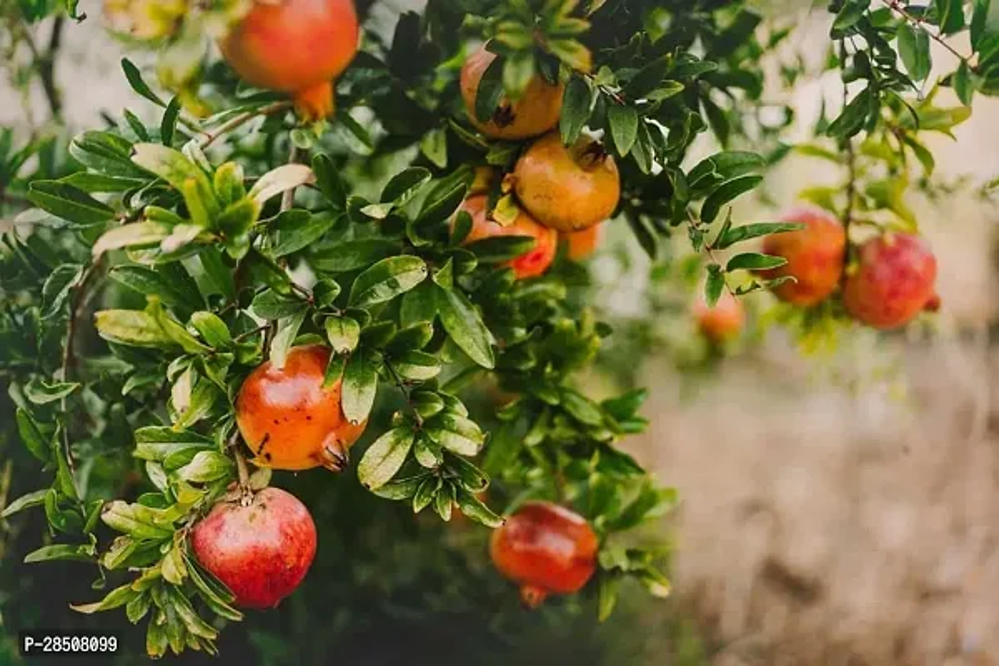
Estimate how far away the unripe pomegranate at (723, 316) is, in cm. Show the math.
Edge pixels: (694, 318), (745, 318)
Real span ≈ 7.6 cm
Span in the image = 745 − 694 = 51 px
Focal length ≈ 1010 px
Depth = focal length × real span ÷ span in the image = 1010 × 7.6 ÷ 51 = 150.5 cm
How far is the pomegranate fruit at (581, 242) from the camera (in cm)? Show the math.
Edge pixels: (562, 241), (600, 230)
Real span ≈ 3.4 cm
Span in the image = √((600 − 562)² + (241 − 230)²) = 40 px
Depth = focal length × real span ÷ span in the image = 1010 × 3.4 ÷ 40 = 85.8 cm
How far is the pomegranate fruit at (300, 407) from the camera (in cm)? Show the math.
Edge pixels: (236, 422), (365, 422)
Real span ≈ 7.4 cm
Span in the image = 365 − 236 = 129 px
Depth = focal length × real span ÷ span in the image = 1010 × 7.4 ÷ 129 = 57.9 cm
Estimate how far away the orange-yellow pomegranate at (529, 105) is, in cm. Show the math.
Edge pixels: (460, 75), (558, 123)
Real span ≈ 7.2 cm
Span in the image = √((558 − 460)² + (123 − 75)²) = 109 px
Depth = focal length × real span ÷ span in the image = 1010 × 7.2 ÷ 109 = 66.7 cm
